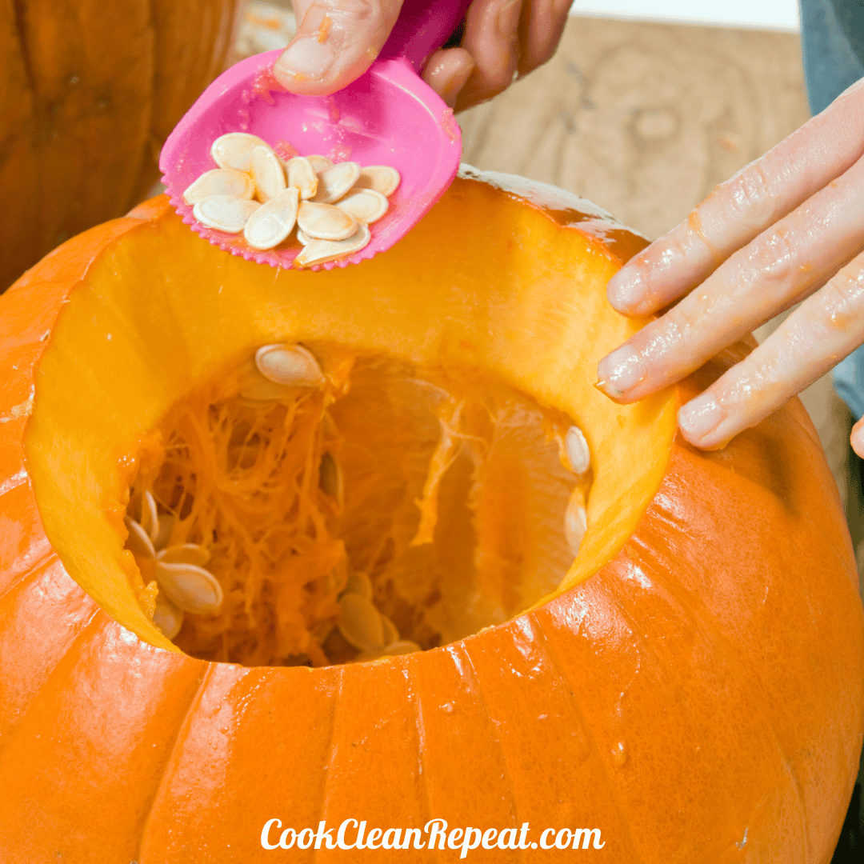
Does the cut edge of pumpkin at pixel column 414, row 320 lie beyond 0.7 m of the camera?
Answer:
no
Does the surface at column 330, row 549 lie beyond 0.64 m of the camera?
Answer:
no
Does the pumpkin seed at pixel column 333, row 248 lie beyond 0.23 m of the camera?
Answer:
yes
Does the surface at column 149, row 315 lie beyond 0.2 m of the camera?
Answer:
yes
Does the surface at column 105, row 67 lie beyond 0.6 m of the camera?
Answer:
no
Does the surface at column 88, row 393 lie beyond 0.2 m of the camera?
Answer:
yes
